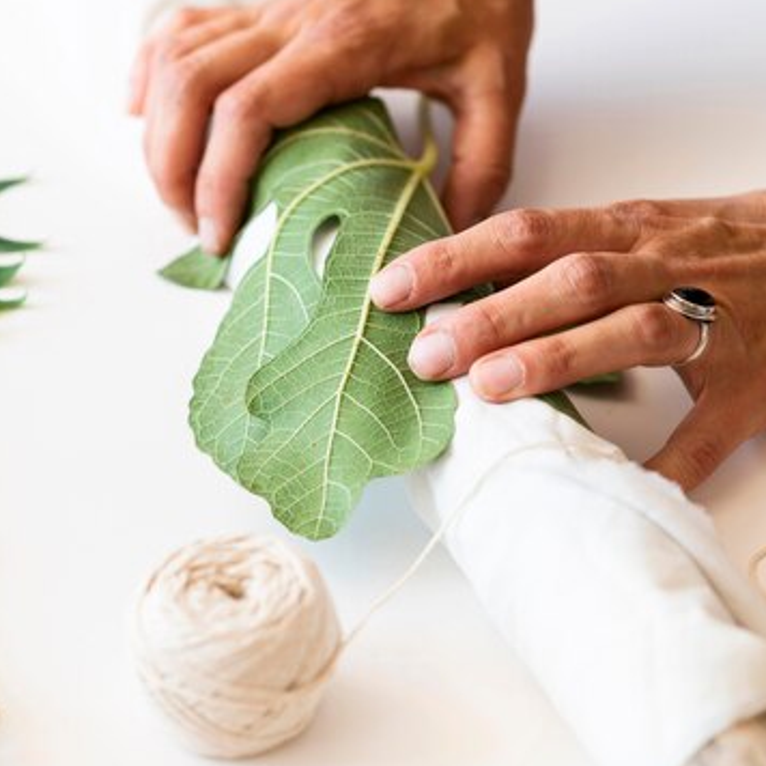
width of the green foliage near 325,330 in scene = 8.6 centimeters
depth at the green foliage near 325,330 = 70.4 centimeters
